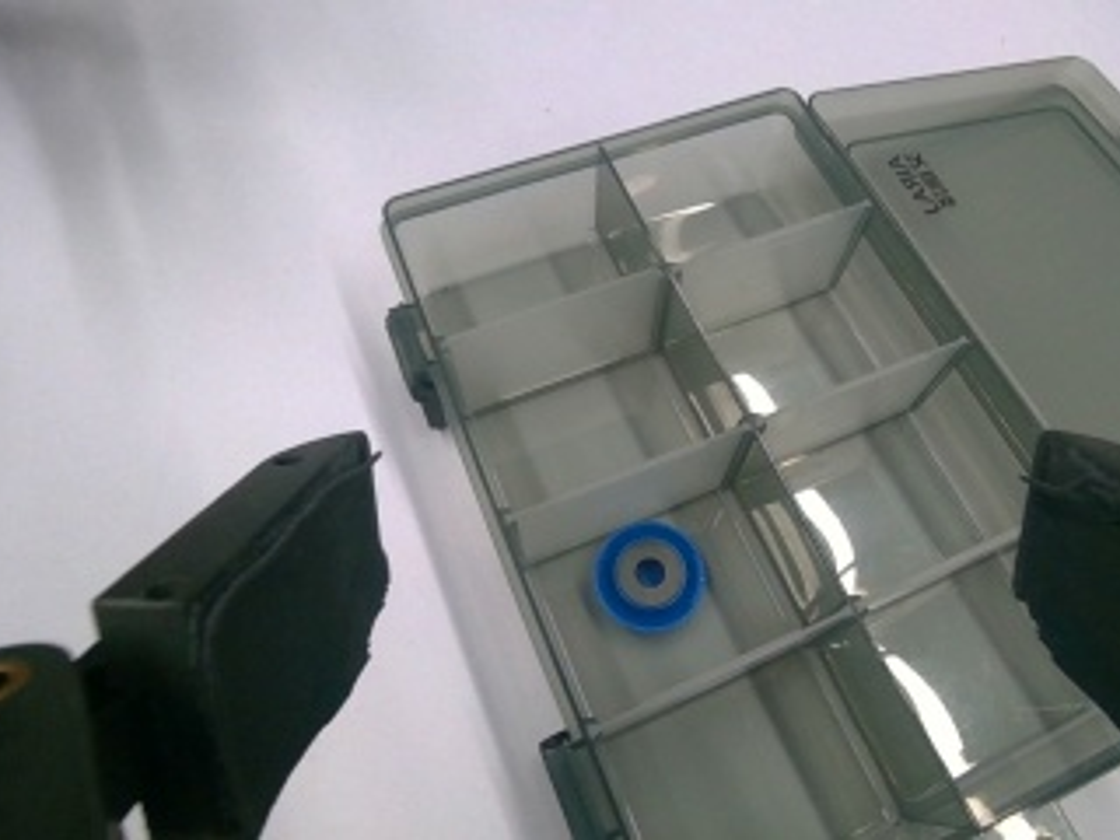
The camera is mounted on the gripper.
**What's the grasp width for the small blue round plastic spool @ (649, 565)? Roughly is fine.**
Just about 3 cm.

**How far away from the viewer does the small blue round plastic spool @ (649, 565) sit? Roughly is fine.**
Around 20 cm.

